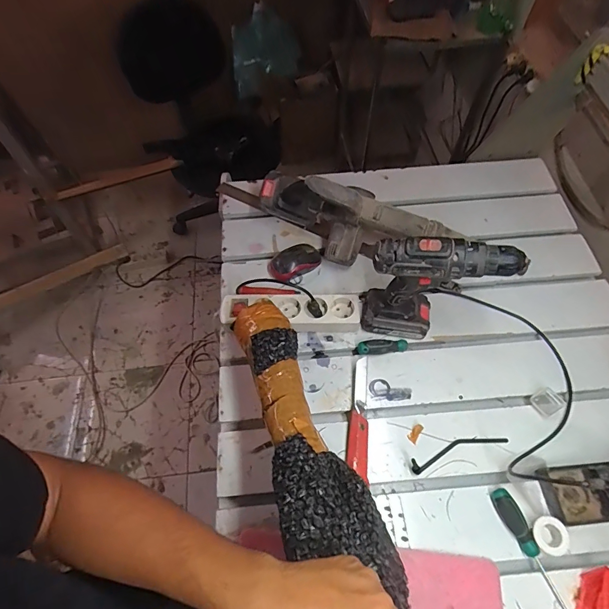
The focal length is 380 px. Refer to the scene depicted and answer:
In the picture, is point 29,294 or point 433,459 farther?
point 29,294

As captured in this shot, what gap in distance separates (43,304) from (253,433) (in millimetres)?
1390

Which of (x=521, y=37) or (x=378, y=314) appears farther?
(x=521, y=37)

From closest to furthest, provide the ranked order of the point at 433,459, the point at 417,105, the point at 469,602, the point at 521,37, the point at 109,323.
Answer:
the point at 469,602, the point at 433,459, the point at 521,37, the point at 109,323, the point at 417,105

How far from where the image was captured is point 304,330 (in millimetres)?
644

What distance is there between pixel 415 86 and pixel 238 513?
163.9 centimetres

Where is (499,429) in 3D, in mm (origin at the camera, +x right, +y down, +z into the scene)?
(290, 186, 569)

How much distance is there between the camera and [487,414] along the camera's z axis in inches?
22.91

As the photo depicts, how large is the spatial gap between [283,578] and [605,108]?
2.796ft

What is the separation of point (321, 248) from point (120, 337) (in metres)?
1.095

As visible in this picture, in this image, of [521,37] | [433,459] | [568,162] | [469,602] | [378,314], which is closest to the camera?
[469,602]

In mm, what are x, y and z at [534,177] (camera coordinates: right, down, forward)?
(476, -263, 795)

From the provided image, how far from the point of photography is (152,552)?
0.976 feet

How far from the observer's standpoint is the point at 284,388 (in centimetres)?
47.8

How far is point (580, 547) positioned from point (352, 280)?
49.5 cm

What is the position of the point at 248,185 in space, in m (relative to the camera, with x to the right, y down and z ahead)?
(-0.120, -0.255, 0.819)

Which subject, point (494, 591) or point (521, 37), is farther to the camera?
point (521, 37)

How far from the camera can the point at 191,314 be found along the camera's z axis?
1562 millimetres

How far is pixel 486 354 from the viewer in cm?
62.8

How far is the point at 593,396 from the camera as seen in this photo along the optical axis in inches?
23.32

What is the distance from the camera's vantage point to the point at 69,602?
0.270 m

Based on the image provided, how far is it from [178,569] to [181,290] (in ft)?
4.539

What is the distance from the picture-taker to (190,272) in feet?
5.482
